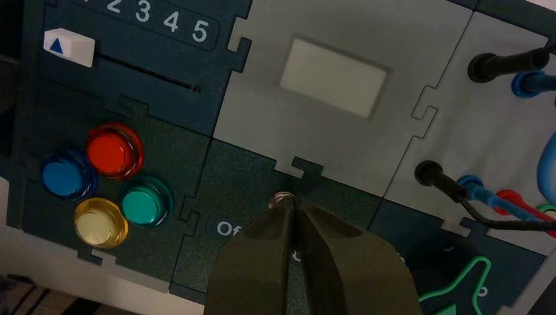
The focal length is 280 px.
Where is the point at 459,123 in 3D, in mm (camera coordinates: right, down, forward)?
(96, -17, 146)

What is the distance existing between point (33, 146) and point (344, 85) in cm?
18.5

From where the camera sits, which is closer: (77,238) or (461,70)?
(461,70)

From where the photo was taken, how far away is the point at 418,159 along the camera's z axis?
0.152m

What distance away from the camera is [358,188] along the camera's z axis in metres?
0.159

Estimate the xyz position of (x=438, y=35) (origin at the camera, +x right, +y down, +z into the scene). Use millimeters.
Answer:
(80, -59, 136)

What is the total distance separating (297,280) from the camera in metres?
0.176

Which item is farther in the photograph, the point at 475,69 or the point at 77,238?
the point at 77,238

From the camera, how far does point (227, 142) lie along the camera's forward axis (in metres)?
0.157

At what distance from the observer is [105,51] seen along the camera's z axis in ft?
0.485

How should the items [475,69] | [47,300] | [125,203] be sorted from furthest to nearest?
[47,300] > [125,203] > [475,69]

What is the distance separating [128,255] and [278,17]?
0.171 meters

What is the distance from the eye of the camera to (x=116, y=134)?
154mm

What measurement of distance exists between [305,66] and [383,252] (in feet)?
0.330

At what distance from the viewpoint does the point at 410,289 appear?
2.71 inches

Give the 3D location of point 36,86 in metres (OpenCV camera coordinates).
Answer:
(-0.135, -0.039, 0.156)

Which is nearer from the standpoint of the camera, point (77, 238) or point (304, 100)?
point (304, 100)

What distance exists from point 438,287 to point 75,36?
230 millimetres

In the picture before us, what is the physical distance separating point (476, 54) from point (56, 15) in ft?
0.709

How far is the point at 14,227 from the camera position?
0.181 m

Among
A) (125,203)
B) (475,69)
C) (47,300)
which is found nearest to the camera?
(475,69)

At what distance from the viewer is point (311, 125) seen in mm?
151

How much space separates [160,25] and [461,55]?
6.03 inches
